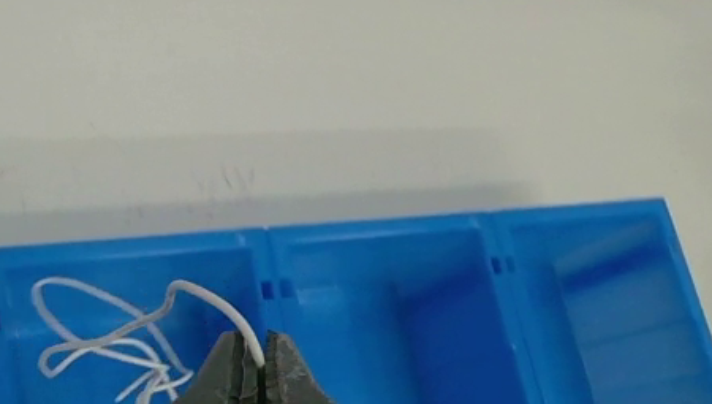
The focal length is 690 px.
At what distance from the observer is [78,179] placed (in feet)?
1.512

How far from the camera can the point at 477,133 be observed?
2.057 ft

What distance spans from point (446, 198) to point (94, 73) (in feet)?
0.971

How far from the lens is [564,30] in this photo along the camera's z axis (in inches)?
28.57

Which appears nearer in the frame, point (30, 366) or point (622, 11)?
point (30, 366)

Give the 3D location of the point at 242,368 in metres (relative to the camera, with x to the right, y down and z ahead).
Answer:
(-0.020, 0.029, 0.115)

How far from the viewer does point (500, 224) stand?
450mm

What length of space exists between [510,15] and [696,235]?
0.274 meters

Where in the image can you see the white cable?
[103, 338]

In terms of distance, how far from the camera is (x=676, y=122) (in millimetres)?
742

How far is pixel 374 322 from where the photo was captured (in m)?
0.508

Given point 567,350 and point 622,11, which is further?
point 622,11

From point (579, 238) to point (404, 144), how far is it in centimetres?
15.7

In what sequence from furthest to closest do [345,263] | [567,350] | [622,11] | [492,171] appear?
[622,11], [492,171], [567,350], [345,263]

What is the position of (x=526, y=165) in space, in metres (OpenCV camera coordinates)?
(0.147, -0.030, 0.636)

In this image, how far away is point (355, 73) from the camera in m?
0.597

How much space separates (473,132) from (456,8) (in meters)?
0.130

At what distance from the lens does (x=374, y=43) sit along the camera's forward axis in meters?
0.618
